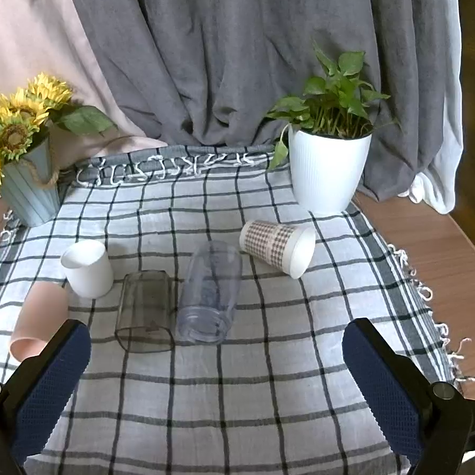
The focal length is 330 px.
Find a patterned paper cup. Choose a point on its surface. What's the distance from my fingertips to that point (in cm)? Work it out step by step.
Where the fingertips would meet: at (218, 320), depth ≈ 12.9 cm
Patterned paper cup: at (286, 247), depth ≈ 42.2 cm
Ahead = object depth - fingertip depth = 42.2 - 12.9 = 29.3 cm
Right of the fingertips ≈ 9.1 cm
Down from the fingertips ≈ -1.4 cm
Straight-line distance = √(ahead² + right² + down²) = √(29.3² + 9.1² + (-1.4)²) = 30.7 cm
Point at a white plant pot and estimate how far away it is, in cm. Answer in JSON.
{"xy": [327, 168], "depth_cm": 48.5}
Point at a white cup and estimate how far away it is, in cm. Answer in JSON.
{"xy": [85, 264], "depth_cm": 44.0}
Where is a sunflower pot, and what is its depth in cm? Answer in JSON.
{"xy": [32, 199], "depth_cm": 54.6}
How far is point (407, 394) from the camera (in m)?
0.064
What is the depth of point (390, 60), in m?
0.433
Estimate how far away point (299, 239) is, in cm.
42.2
